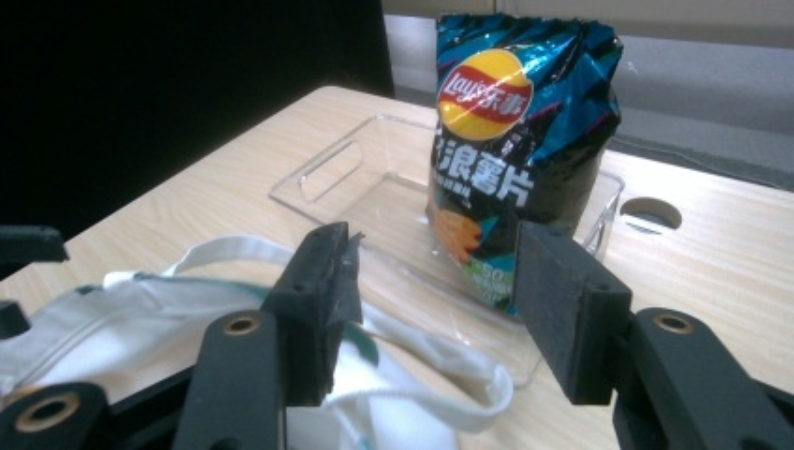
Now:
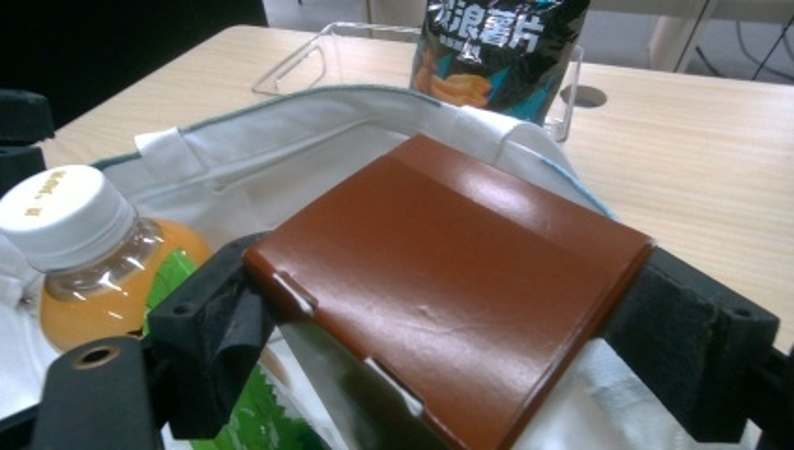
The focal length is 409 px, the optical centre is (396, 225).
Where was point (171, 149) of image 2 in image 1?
[129, 290]
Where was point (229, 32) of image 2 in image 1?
[319, 93]
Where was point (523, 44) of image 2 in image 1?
[512, 197]
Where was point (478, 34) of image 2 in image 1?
[469, 176]
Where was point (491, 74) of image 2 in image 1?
[481, 219]
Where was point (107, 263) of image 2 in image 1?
out of view
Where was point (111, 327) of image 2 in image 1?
out of view
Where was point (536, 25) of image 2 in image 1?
[525, 180]
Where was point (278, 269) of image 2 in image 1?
out of view
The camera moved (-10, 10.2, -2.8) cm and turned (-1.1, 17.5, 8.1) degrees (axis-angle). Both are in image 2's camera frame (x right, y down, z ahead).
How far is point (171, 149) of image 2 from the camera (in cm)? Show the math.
Same point in image 1: (129, 290)
Lens distortion: small
With the camera's turn undone = (129, 290) rotated by (1.1, -17.5, -8.1) degrees = (-83, 360)
Shift in x = -83 − 171 = -254 px
Pixels from centre = -83 − 396 = -479 px
Depth = (focal length × move right − pixels from centre × move ahead) / shift = (409 × (-10) − (-479) × (-2.8)) / (-254) = (-4090 − 1341.2) / (-254) = -5431.2 / (-254) = 21.4 cm
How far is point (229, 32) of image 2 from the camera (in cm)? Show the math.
Same point in image 1: (319, 93)
Lens distortion: small
With the camera's turn undone = (319, 93) rotated by (1.1, -17.5, -8.1) degrees = (154, 91)
Shift in x = 154 − 229 = -75 px
Pixels from centre = 154 − 396 = -242 px
Depth = (focal length × move right − pixels from centre × move ahead) / shift = (409 × (-10) − (-242) × (-2.8)) / (-75) = (-4090 − 677.6) / (-75) = -4767.6 / (-75) = 63.6 cm
